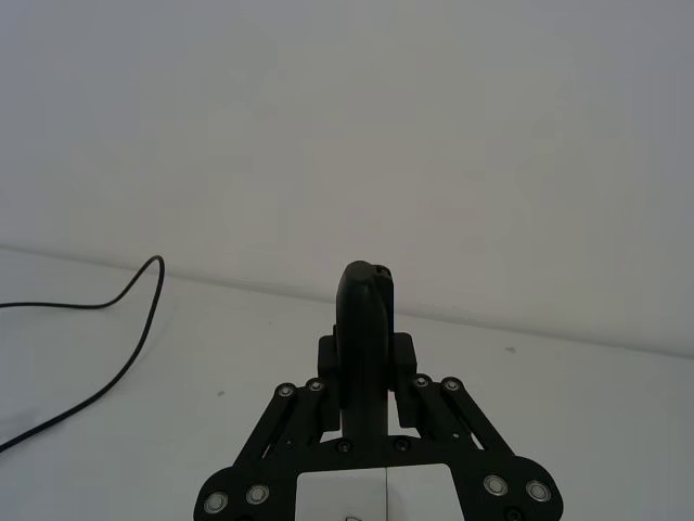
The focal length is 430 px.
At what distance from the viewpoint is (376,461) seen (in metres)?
0.11

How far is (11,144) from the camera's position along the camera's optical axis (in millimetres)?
575

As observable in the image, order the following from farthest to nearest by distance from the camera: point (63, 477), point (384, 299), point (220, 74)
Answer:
point (220, 74) > point (63, 477) > point (384, 299)

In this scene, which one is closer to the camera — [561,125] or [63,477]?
[63,477]

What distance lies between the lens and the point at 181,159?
1.733ft

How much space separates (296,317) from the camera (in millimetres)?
456

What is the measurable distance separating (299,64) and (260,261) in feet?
0.81

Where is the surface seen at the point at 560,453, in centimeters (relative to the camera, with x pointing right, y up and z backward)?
(15.0, -13.7, -30.0)

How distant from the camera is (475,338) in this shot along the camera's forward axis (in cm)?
42.0

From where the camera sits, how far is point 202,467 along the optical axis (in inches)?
11.48

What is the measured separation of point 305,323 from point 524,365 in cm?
21.5

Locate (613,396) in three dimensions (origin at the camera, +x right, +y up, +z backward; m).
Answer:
(0.220, -0.114, -0.352)

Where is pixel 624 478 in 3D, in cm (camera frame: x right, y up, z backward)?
(18.6, -14.7, -28.5)

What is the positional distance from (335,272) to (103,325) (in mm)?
267

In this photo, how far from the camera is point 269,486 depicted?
0.10m

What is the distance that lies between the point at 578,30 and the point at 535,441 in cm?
35.2

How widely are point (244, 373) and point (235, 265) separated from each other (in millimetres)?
228

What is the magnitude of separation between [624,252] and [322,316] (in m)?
0.32

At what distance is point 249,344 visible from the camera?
0.42 metres

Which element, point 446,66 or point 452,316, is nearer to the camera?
point 446,66

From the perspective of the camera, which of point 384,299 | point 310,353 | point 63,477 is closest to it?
point 384,299

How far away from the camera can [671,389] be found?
1.197ft
